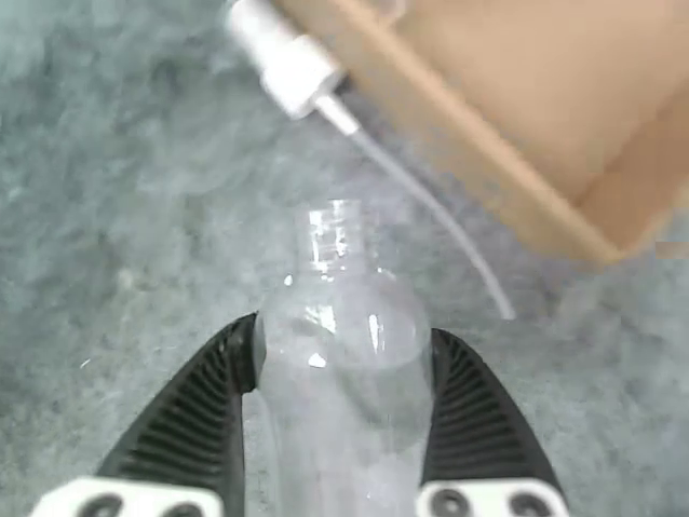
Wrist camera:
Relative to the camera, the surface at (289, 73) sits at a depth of 16 centimetres.
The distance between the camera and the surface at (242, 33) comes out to 17 centimetres.
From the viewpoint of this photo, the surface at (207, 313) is 19 centimetres away.
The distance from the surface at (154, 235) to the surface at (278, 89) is 7 centimetres.
